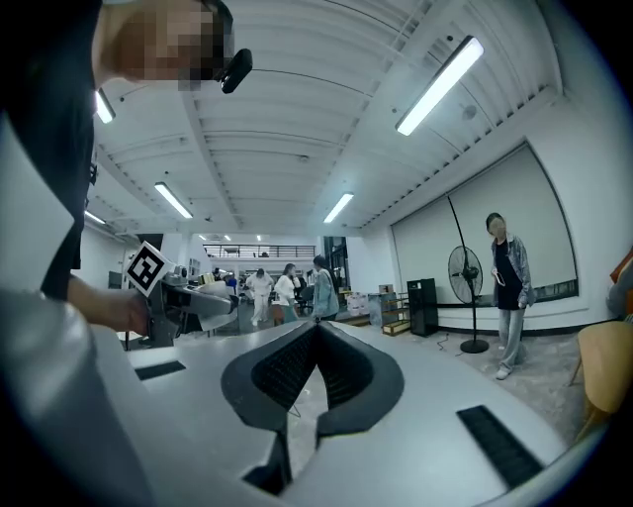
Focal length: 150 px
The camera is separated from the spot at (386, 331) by 2.68 m.
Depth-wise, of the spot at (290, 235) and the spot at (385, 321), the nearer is the spot at (385, 321).
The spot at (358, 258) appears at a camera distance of 5.07 m.
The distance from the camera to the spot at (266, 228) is 4.14 m.
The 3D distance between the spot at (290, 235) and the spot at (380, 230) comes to 2.63 m.
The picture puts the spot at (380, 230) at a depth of 4.09 m.
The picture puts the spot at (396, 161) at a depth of 2.04 m.
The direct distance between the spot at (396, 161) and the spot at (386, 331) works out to 3.16 m.
